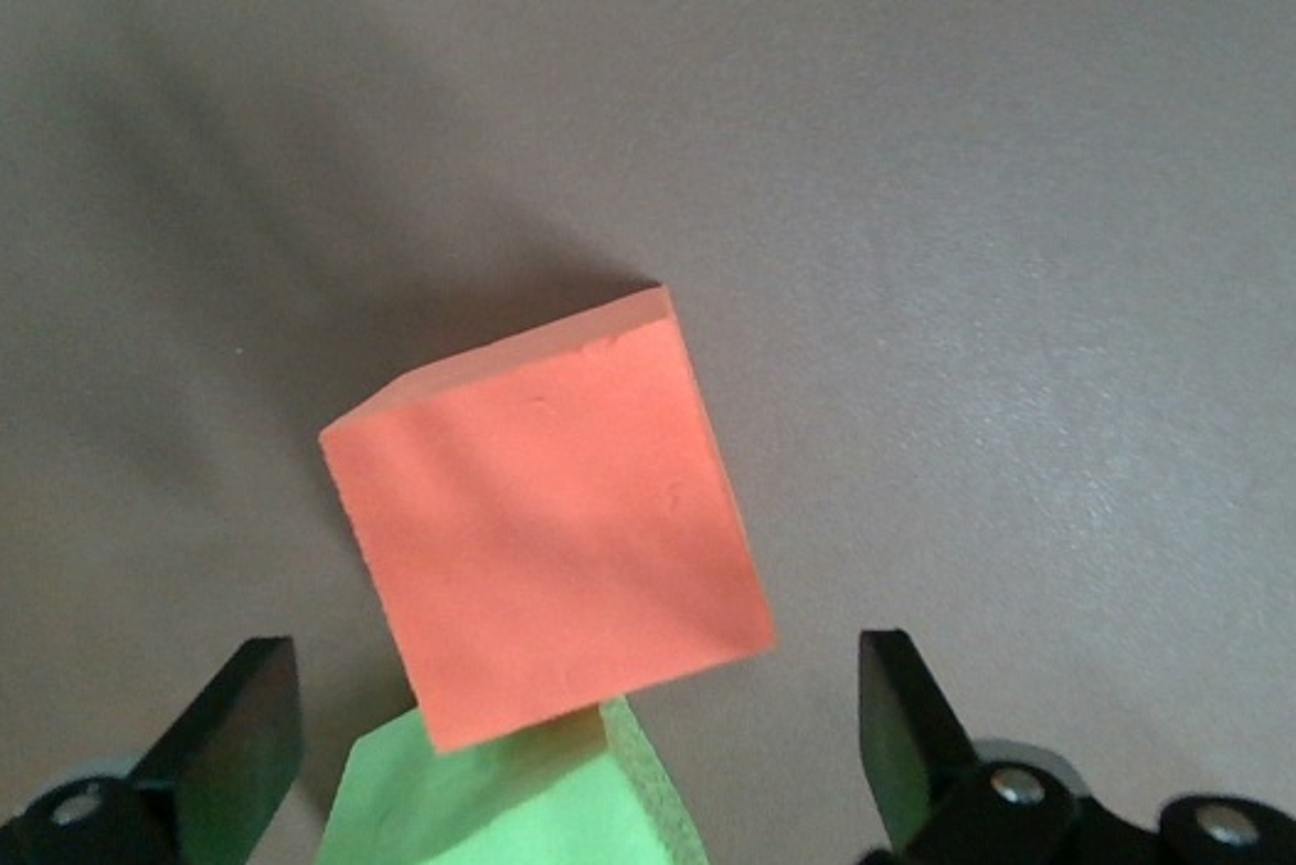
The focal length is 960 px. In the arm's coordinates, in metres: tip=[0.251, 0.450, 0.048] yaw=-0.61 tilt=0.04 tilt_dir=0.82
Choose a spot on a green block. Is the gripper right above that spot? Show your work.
Green block: at (516, 807)
Spot straight below the gripper: (581, 649)
Error right in the image ≈ -0.012 m
Error up in the image ≈ -0.025 m
Image right, in the arm's axes = (cos(yaw), sin(yaw)) = (cos(-0.61), sin(-0.61)) = (0.820, -0.573)
Image up, in the arm's axes = (-sin(yaw), cos(yaw)) = (0.573, 0.820)
Move = error right × image right + error up × image up = -0.012 × (0.820, -0.573) + (-0.025) × (0.573, 0.820) = (-0.024, -0.014) m
New position = tip + move = (0.251, 0.450) + (-0.024, -0.014) = (0.227, 0.436) m
Length of the move = √((-0.024)² + (-0.014)²) = 0.028 m
Lined up (within 0.02 m)? 0.028 ≥ 0.02, so no
